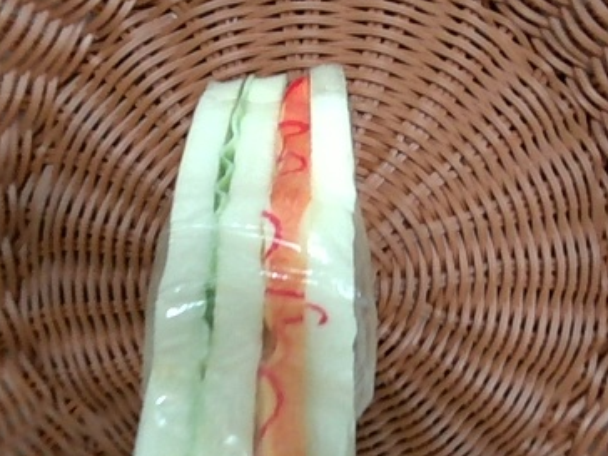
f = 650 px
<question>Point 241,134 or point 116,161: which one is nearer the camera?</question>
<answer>point 241,134</answer>
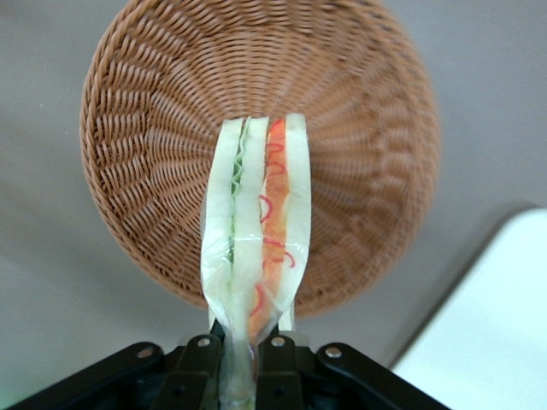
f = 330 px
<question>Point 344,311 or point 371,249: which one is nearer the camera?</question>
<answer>point 371,249</answer>
